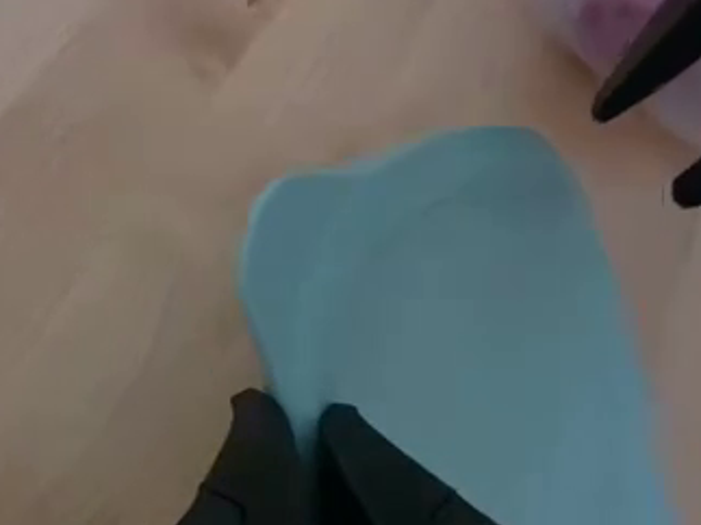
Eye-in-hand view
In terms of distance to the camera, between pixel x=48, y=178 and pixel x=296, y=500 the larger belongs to pixel x=48, y=178.
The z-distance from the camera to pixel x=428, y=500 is 7.3 cm.
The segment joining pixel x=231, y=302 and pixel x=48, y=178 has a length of 6.0 cm.
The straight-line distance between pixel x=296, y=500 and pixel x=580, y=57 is 25.9 cm.
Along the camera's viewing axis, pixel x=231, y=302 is 19.4 cm out.
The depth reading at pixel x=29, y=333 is 16.7 cm.
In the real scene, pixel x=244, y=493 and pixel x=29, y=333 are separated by 11.8 cm, point to point.
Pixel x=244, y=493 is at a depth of 7.2 cm.
